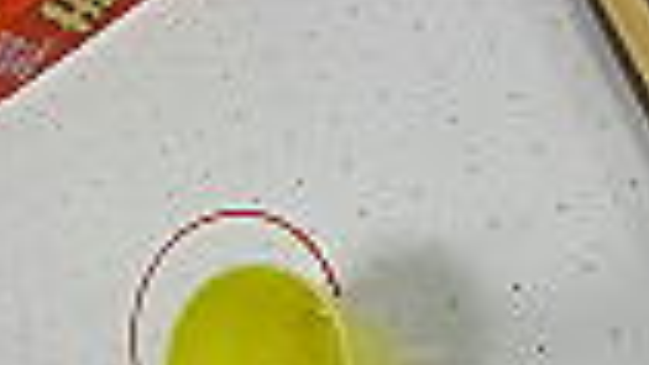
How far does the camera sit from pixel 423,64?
Around 26.9 centimetres.
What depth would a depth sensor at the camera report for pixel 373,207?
Around 25.9 centimetres.
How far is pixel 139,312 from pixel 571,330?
Around 21.2 centimetres.
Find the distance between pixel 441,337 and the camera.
Around 23.2 centimetres.
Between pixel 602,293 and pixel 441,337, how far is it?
Around 6.2 centimetres.
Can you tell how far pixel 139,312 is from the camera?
Around 29.7 centimetres.
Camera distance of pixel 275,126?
Around 29.3 centimetres.
